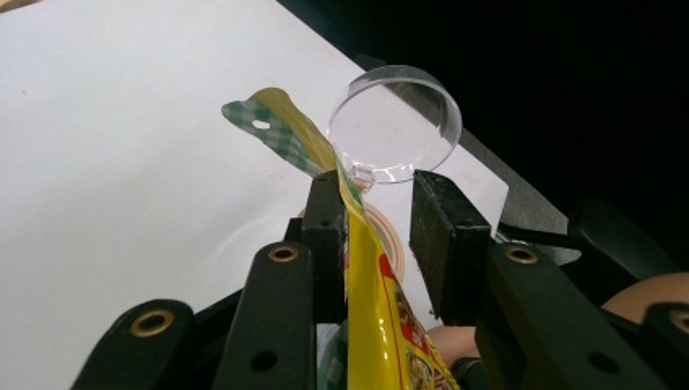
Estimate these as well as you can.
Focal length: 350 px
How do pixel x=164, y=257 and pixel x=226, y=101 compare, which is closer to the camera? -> Pixel x=164, y=257 is closer.
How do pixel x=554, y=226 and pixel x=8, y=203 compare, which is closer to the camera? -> Pixel x=8, y=203 is closer.
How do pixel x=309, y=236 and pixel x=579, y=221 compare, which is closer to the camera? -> Pixel x=309, y=236 is closer.
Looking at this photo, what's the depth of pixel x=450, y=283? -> Roughly 8.1 cm.
